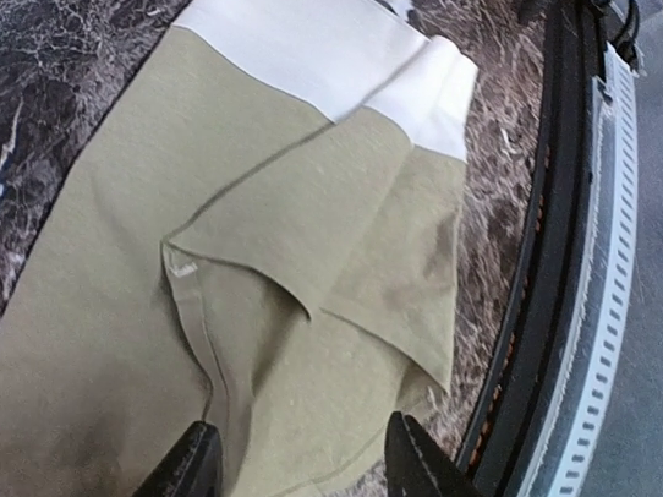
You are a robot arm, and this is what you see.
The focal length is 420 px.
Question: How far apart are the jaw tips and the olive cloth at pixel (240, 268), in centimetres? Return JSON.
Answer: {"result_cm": 7.4}

